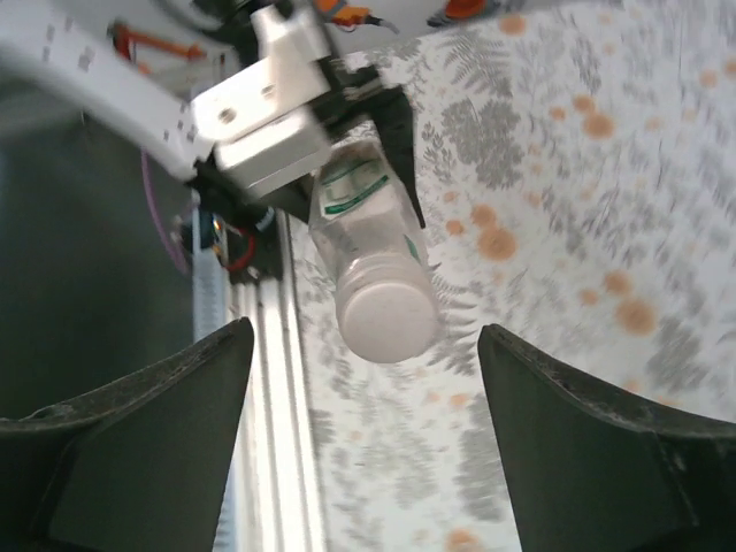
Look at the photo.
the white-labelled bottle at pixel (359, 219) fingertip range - 0.090 metres
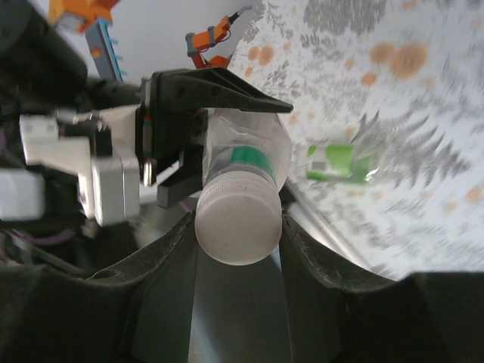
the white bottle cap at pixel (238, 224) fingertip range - 0.019 metres
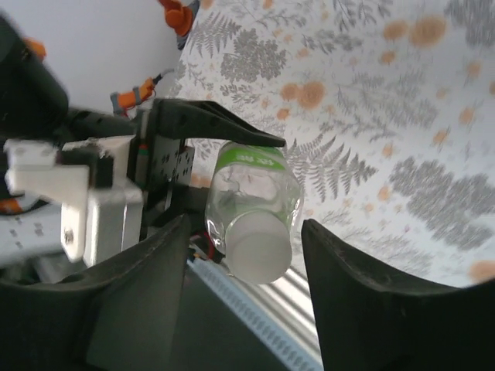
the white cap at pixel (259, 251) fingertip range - 0.016 metres
